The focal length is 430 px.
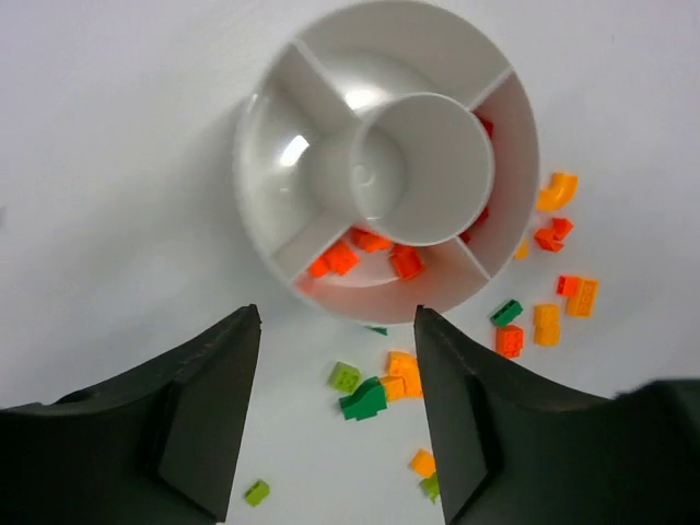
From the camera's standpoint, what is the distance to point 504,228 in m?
0.23

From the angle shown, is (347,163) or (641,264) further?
(641,264)

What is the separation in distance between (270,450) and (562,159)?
0.31 m

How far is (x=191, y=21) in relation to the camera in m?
0.25

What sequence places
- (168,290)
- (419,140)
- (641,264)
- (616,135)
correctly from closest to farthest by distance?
(419,140)
(168,290)
(616,135)
(641,264)

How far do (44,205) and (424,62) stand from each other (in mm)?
229

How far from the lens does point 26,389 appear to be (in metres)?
0.26

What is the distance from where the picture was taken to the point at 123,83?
0.798 feet

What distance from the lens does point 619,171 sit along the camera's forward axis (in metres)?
0.34

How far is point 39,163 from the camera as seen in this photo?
0.24 meters

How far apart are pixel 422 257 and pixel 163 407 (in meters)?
0.21

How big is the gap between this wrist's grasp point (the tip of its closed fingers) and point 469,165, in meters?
0.09

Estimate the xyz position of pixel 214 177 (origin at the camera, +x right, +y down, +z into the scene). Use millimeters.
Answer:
(-86, -53, 265)

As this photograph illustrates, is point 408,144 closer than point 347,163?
No

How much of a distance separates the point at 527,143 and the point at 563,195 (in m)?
0.13

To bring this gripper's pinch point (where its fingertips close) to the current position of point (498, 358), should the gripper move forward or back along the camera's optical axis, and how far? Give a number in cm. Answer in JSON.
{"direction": "back", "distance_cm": 5.3}

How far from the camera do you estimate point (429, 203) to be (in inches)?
8.61

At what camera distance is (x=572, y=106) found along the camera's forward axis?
32.0 centimetres

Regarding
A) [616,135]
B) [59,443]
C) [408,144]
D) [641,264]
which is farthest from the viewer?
[641,264]

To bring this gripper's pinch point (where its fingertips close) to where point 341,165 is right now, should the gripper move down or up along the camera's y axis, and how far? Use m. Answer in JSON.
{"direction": "up", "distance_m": 0.059}

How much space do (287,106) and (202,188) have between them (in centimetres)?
7.2

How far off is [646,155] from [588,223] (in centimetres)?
7.4

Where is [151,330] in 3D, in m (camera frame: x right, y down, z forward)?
(-0.129, 0.043, 0.271)

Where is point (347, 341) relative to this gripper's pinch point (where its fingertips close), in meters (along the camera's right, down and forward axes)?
(0.002, 0.038, 0.157)

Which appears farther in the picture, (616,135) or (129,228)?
(616,135)

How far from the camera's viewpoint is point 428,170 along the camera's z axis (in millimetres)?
231

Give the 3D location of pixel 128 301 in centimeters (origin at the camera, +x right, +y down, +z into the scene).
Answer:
(-14.0, 2.4, 26.5)
